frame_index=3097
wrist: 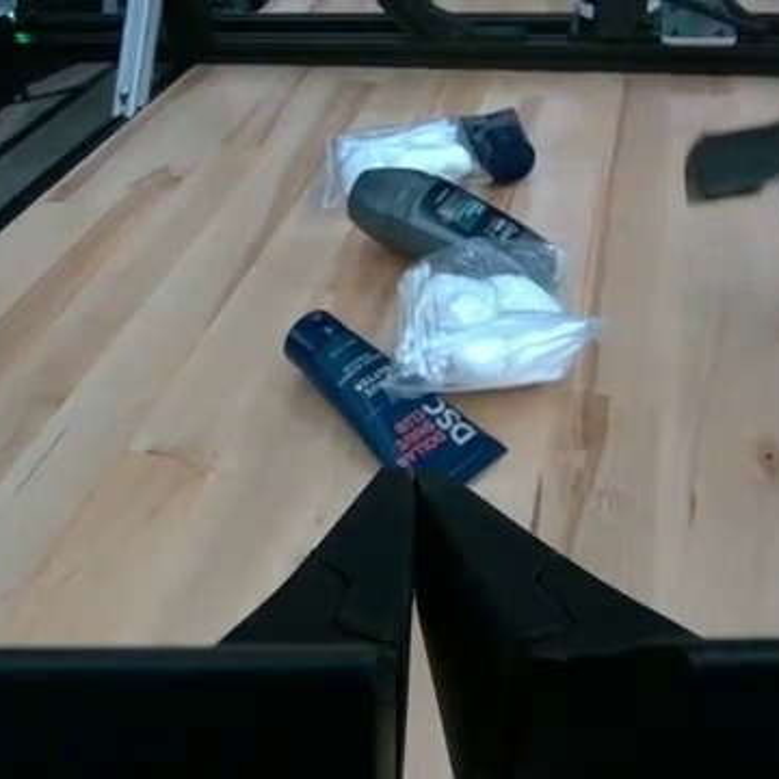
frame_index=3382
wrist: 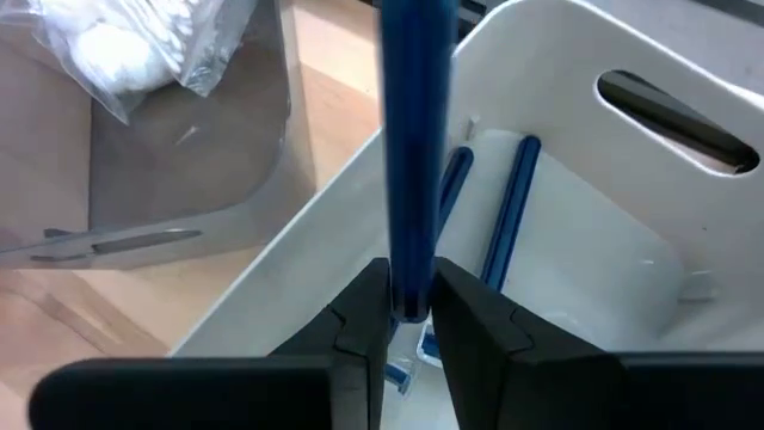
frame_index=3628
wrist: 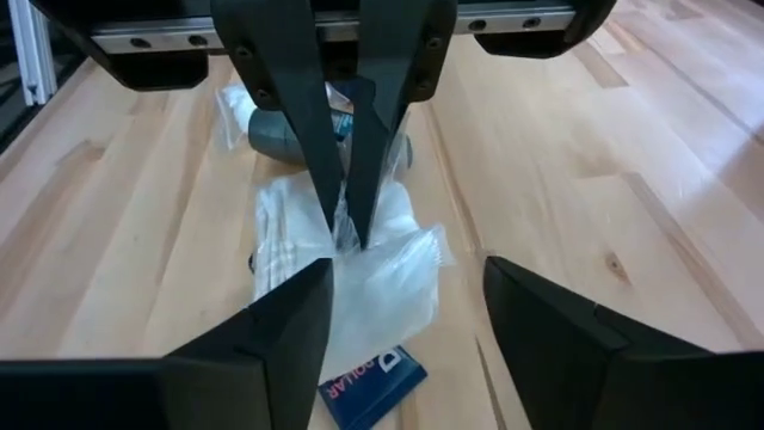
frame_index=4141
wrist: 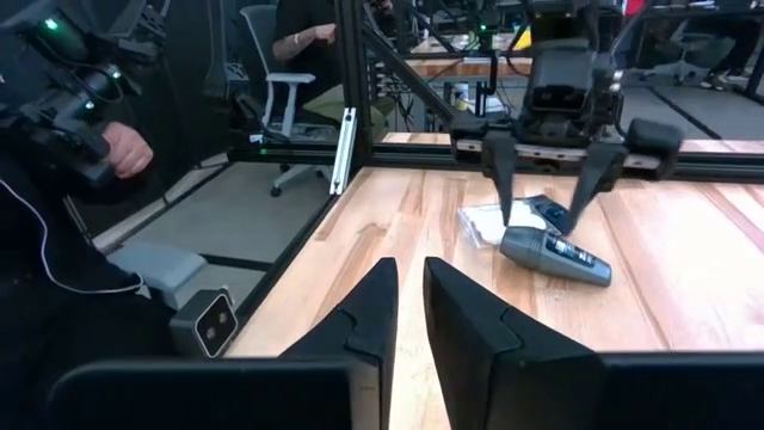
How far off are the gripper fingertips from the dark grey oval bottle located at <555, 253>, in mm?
326 millimetres.
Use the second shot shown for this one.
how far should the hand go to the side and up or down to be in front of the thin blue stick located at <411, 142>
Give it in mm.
5 millimetres to the left, then 43 millimetres up.
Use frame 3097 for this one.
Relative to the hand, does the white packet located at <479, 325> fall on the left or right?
Right.
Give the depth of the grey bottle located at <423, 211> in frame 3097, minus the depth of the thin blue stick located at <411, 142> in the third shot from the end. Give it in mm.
291 millimetres.
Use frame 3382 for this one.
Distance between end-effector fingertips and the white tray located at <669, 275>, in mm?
137 millimetres.
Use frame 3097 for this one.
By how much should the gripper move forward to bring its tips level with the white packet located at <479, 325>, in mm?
192 millimetres.
